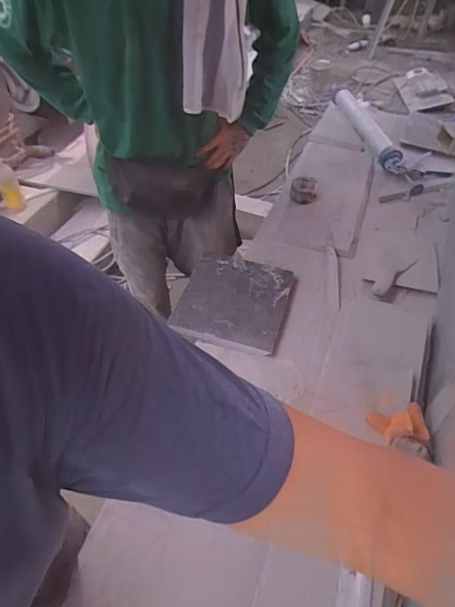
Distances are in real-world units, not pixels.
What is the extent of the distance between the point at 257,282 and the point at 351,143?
0.677 metres

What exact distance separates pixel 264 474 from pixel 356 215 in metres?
1.054

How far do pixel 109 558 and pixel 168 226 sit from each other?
0.771 m

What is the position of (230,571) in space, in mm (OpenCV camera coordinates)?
(4, 372, 619)

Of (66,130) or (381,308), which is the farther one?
(66,130)

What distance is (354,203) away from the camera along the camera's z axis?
1.215 m

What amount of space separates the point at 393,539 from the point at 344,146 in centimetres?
133.1

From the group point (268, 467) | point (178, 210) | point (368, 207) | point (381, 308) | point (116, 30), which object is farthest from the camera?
point (368, 207)

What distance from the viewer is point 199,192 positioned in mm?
1024

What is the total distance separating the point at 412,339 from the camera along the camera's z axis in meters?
0.850

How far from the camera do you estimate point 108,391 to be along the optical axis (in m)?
0.195

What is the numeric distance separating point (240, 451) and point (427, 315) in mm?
822

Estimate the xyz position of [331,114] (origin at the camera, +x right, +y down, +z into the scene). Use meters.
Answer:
(0.335, -0.607, 1.429)

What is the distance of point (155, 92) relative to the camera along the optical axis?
90.2 cm

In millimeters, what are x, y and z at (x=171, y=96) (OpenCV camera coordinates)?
(-114, -417, 901)

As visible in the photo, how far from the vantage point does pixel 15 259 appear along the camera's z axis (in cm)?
18.0

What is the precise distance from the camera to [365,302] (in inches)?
38.34

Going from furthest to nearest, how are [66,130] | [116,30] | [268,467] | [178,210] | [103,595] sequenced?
[66,130] → [178,210] → [116,30] → [103,595] → [268,467]

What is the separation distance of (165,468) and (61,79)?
0.996 m

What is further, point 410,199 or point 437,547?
point 410,199

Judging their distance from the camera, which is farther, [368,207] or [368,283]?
[368,207]

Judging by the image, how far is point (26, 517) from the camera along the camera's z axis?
22.2 cm

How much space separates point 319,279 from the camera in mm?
1026
